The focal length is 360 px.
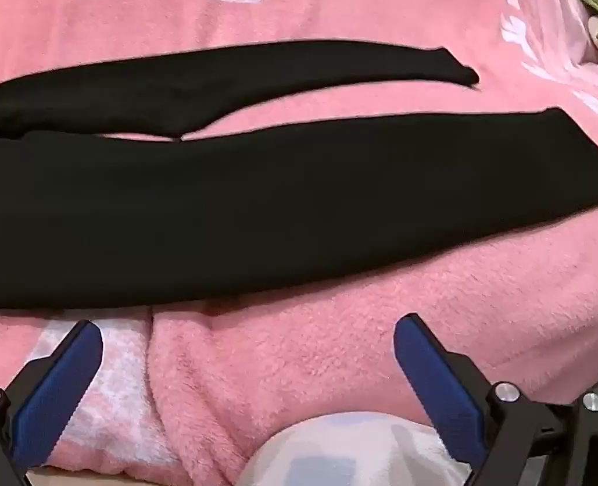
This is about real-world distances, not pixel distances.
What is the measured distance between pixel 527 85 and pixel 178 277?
1.569ft

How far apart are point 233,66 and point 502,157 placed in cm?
31.1

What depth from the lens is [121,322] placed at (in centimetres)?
17.2

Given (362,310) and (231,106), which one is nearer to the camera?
(362,310)

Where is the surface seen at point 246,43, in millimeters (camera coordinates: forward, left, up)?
(413, 62, 259)

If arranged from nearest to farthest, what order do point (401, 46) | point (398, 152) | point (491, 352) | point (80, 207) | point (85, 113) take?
point (491, 352), point (80, 207), point (398, 152), point (85, 113), point (401, 46)

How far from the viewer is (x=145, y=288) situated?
6.73 inches

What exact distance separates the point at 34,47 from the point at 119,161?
1.190ft

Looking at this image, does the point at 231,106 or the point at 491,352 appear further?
the point at 231,106

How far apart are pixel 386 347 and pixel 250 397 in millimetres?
71

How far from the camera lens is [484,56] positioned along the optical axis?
17.58 inches

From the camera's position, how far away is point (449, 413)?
0.08 meters

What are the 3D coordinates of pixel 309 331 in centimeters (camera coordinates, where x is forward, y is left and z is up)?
(17.6, -0.6, -4.4)

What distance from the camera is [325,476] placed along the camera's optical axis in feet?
0.39

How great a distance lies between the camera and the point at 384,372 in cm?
16.7

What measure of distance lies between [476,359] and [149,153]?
0.887 feet

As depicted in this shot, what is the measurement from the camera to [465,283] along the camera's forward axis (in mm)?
181

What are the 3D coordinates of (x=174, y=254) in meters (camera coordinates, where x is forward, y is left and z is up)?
(0.184, 0.066, -0.007)

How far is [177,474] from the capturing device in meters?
0.15

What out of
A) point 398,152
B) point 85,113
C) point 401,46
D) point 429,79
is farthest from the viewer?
point 401,46

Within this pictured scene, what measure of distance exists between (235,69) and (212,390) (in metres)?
0.35

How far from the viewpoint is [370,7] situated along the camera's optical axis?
1.509 feet

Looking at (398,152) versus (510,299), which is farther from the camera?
(398,152)
